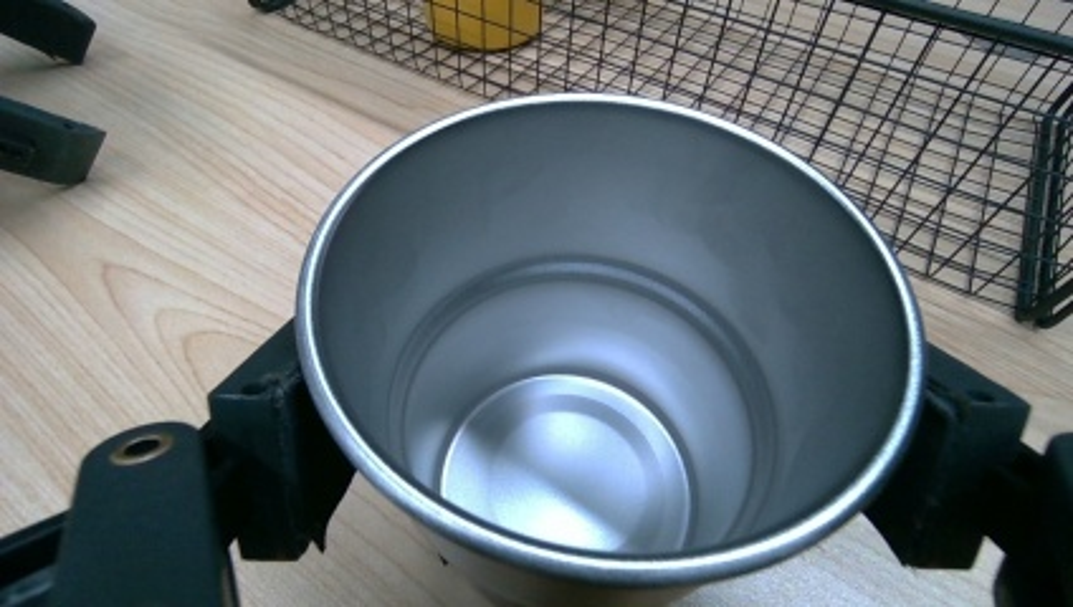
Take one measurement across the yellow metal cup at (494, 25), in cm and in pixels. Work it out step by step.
Real size ≈ 5.3 cm
Edge pixels: (431, 25), (540, 25)
Size in pixels = 540 - 431 = 109 px
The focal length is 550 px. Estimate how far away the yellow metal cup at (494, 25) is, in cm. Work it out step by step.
Distance = focal length × real size / size in pixels = 550 × 5.3 / 109 = 26.7 cm
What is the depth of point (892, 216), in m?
0.203
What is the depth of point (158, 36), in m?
0.273
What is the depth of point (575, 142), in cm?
9.1
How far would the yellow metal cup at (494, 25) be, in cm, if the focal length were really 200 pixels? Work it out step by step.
Distance = focal length × real size / size in pixels = 200 × 5.3 / 109 = 9.7 cm
